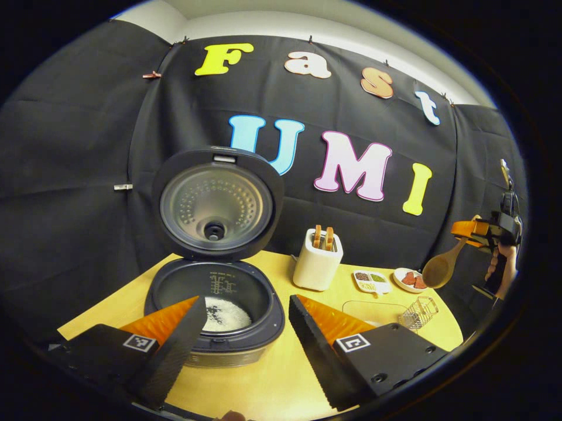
(1) What is the depth value of the spot at pixel column 315, row 96? No need to be exact.
Solution: Approximately 72 cm.
(2) quick q: the spot at pixel column 225, row 111 under 60 cm from the cam? True or false?
Solution: False.
(3) Is the spot at pixel column 211, row 218 more distant from the camera than 57 cm? True or false?
Solution: False.
(4) Which is closer to the camera if you compare the spot at pixel column 324, row 280 and the spot at pixel column 128, row 189?
Solution: The spot at pixel column 324, row 280.
(5) Could you estimate how far the spot at pixel column 393, row 156 is from the camera? No need to be exact.
Solution: Approximately 77 cm.
(6) What's the depth of the spot at pixel column 360, row 307 in this frame? No need to be exact.
Solution: Approximately 48 cm.
